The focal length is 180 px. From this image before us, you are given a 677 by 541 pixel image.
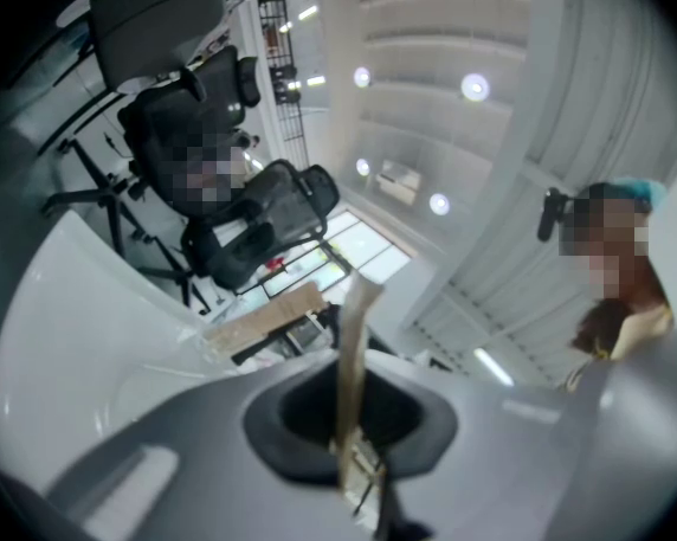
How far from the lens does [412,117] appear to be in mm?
3712

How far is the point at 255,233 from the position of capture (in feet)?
2.850

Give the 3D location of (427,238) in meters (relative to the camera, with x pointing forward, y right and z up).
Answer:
(4.696, 2.548, 0.901)

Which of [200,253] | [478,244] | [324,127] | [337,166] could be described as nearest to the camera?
[200,253]

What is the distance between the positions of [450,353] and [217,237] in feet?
13.931

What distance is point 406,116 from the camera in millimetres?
3807

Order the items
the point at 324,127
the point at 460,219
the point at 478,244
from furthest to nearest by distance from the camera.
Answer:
the point at 324,127, the point at 460,219, the point at 478,244

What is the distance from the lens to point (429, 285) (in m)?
2.515

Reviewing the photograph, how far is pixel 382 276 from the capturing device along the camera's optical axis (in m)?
4.820

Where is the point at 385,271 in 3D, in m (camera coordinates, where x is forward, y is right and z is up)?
(4.911, 1.316, -0.038)

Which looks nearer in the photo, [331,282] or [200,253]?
[200,253]

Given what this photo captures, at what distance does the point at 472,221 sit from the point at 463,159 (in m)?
3.445

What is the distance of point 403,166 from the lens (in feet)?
15.281

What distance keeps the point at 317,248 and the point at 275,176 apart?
4.648 m

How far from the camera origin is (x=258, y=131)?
3859mm

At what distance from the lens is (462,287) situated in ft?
7.387

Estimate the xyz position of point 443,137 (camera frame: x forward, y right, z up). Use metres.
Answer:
(3.450, 2.660, 3.363)

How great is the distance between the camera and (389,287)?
4.447 metres

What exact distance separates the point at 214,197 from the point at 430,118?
17.412 ft

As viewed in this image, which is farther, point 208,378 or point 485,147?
point 485,147

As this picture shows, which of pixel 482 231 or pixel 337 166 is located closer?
pixel 482 231

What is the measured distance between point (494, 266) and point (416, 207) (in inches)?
160.17

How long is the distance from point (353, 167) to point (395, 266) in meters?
4.122
